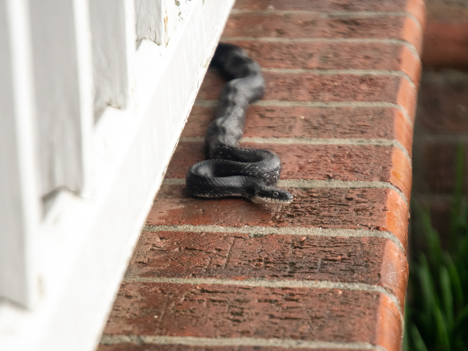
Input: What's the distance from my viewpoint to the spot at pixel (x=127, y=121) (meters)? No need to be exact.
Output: Maybe 0.53 m.
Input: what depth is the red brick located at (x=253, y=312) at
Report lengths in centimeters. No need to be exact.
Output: Close to 58 cm.
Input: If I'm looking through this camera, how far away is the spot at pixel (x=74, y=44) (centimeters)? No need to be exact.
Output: Approximately 46 cm.
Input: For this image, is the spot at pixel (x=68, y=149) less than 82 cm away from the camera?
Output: Yes
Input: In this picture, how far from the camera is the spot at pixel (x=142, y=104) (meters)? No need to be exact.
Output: 0.55 m.
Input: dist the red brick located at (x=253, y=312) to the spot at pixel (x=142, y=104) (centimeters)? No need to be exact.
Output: About 15 cm, straight-line.
